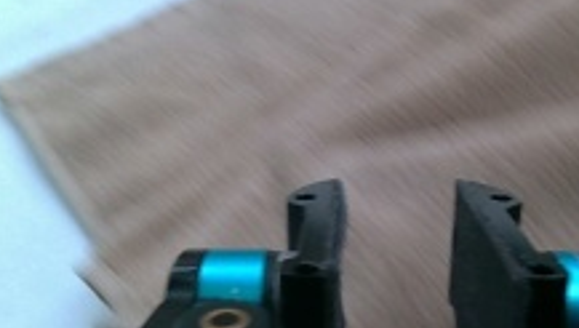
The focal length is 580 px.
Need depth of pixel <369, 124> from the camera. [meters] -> 0.24 meters
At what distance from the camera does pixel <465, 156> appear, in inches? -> 8 inches
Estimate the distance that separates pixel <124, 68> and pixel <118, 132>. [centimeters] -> 4 centimeters
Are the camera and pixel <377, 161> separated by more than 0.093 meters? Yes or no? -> yes
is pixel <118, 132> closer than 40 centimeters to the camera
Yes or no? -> yes
